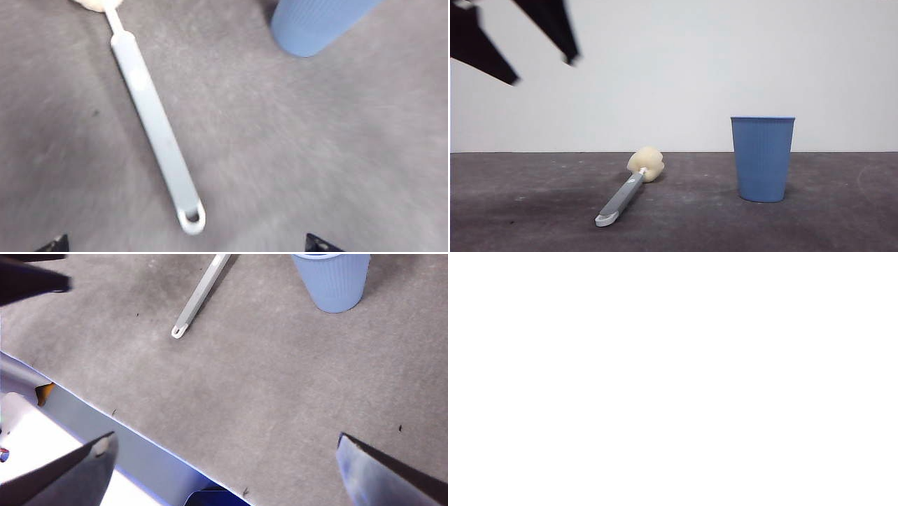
The distance between the lens and the cup @ (331, 7) is 0.294 m.
Looking through the wrist camera, the vertical separation between the gripper's forward line and the cup @ (331, 7) is 0.087 m up.
From the hand's current position, the brush @ (151, 121) is to the left.
Looking down the gripper's axis, the fingertips are behind the brush @ (151, 121) by 0.174 m.
